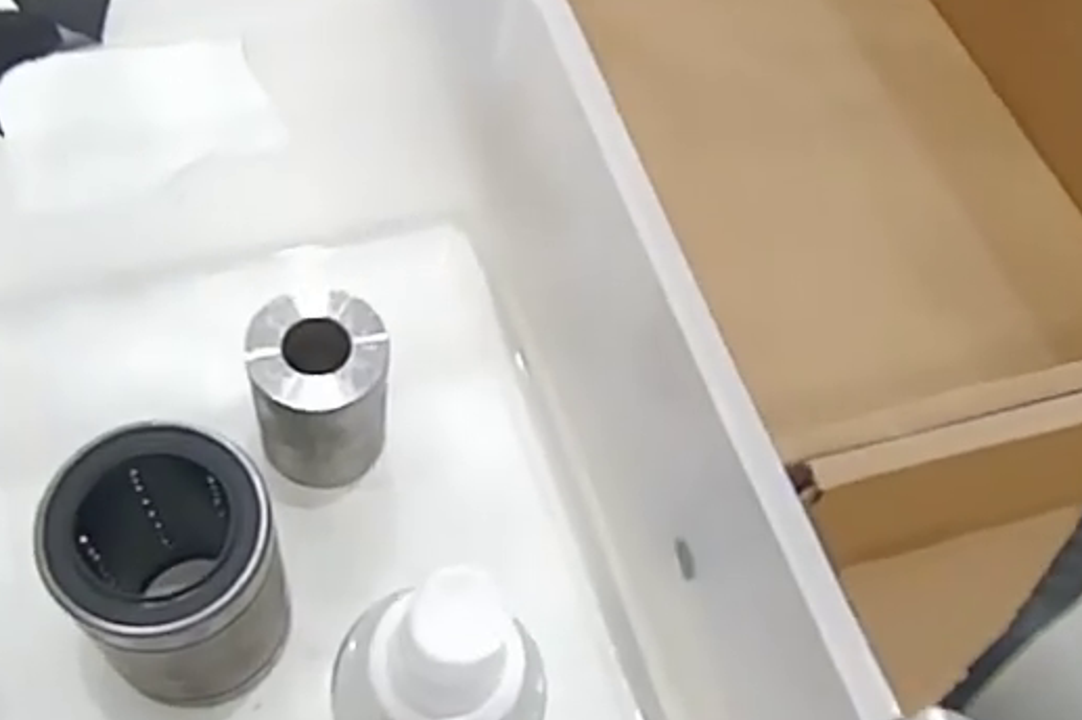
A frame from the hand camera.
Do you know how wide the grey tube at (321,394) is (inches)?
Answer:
1.3in.
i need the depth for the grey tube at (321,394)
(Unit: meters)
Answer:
0.254m.
